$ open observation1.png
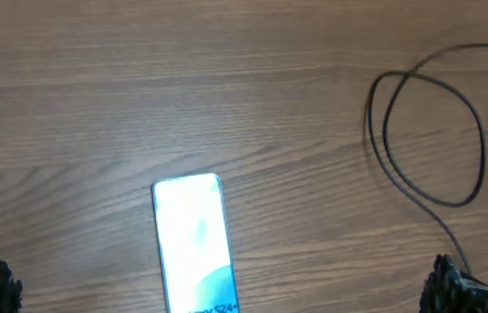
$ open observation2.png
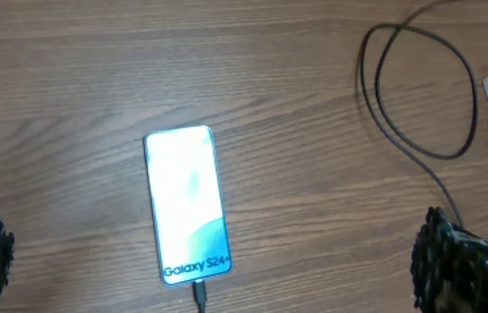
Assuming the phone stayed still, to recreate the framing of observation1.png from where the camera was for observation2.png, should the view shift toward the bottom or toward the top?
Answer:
toward the top
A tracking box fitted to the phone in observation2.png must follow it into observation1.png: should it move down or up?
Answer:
down
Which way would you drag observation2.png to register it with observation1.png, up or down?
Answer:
down
